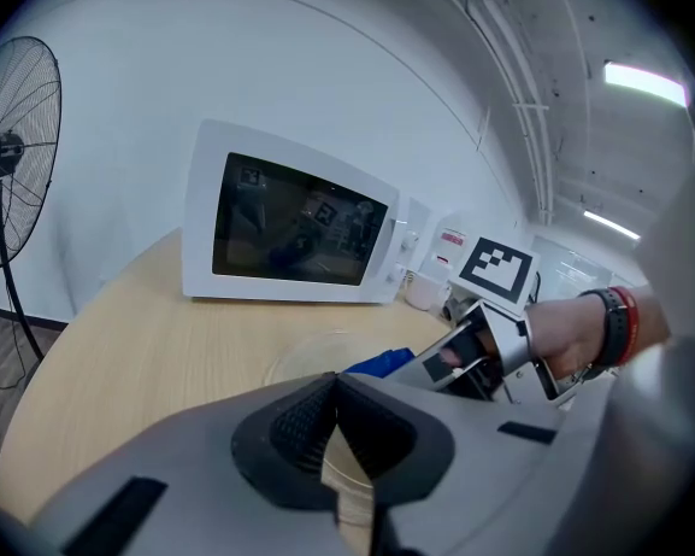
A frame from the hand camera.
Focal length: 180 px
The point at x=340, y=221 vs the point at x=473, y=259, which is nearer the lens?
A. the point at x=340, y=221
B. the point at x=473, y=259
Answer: B
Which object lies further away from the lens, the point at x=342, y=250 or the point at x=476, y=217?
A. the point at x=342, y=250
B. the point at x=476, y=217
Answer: B
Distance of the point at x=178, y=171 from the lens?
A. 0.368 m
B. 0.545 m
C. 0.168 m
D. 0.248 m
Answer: B
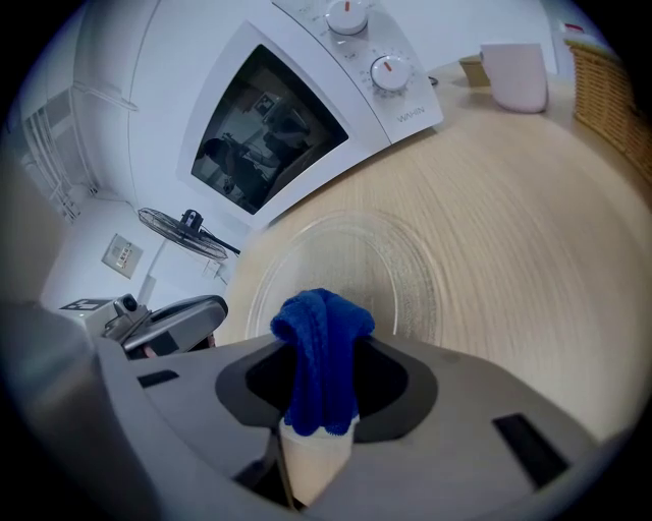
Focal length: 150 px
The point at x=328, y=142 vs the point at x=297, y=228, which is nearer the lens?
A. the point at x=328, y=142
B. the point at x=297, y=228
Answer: A
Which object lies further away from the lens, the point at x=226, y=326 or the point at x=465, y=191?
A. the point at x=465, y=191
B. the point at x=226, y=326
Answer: B
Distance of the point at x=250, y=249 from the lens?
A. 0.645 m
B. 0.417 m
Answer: B
